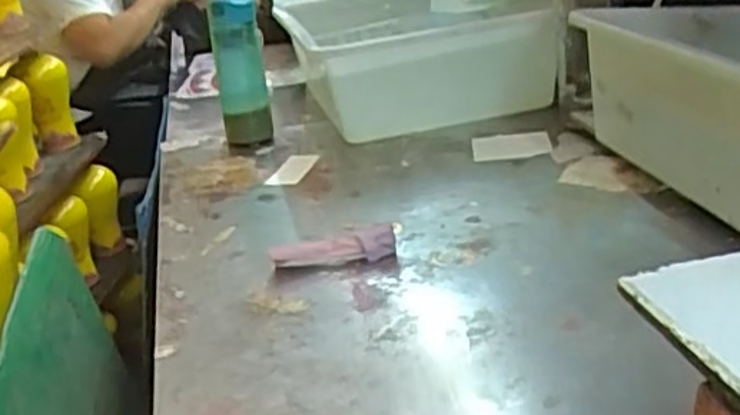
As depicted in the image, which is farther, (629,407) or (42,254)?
(42,254)

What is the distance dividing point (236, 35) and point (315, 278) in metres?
0.337

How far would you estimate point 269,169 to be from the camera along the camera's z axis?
1010 mm

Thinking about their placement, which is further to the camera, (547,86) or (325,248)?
(547,86)

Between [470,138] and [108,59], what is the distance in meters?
0.681

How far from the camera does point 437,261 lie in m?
0.781

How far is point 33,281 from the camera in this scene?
825mm

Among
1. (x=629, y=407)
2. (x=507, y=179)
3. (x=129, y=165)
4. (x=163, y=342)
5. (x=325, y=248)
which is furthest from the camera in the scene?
(x=129, y=165)

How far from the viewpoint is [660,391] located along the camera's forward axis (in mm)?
566

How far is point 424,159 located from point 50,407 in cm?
48.6

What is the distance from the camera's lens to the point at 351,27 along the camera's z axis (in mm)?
1107

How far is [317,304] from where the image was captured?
0.733 metres

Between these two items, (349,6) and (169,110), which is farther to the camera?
(169,110)

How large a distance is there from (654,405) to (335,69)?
0.545 meters

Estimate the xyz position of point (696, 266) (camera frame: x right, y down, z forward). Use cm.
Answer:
(19.2, 3.5, 49.2)

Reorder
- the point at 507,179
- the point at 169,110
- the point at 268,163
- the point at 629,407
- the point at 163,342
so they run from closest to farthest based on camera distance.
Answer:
the point at 629,407
the point at 163,342
the point at 507,179
the point at 268,163
the point at 169,110

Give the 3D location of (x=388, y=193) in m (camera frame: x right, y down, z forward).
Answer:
(0.020, -0.015, 0.915)

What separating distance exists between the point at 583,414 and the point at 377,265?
26.8 centimetres

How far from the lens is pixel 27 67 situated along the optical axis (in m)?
1.272

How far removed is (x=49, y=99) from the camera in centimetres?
128.7

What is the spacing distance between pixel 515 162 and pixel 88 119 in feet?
2.807

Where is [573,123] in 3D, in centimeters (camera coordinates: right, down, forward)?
(24.4, -10.1, 100.4)

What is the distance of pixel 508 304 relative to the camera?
0.692 meters
